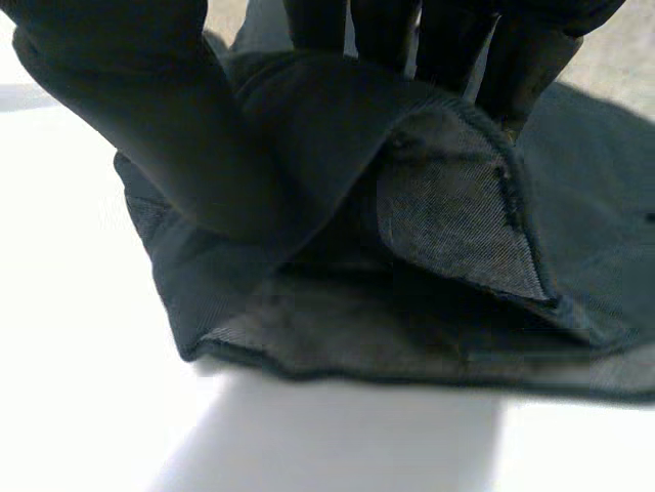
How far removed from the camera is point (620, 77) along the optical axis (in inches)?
21.04

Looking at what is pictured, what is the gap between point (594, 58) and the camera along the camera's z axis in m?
0.539
